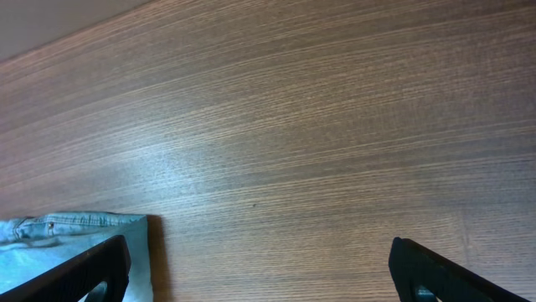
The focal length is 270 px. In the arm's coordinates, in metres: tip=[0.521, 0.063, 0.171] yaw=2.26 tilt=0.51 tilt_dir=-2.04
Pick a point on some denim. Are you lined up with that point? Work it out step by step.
Denim: pixel (42, 240)
Spot straight below the gripper: (306, 192)
Error right in the image ≈ -0.328 m
Error up in the image ≈ -0.071 m
Image right, in the arm's axes = (cos(yaw), sin(yaw)) = (cos(2.26), sin(2.26)) = (-0.636, 0.772)
Image up, in the arm's axes = (-sin(yaw), cos(yaw)) = (-0.772, -0.636)
Move = error right × image right + error up × image up = -0.328 × (-0.636, 0.772) + (-0.071) × (-0.772, -0.636) = (0.263, -0.208) m
Target = tip + move = (0.521, 0.063) + (0.263, -0.208) = (0.784, -0.145) m
Distance to move = √(0.263² + (-0.208)²) = 0.335 m
Lined up (within 0.02 m)? 0.335 ≥ 0.02, so no
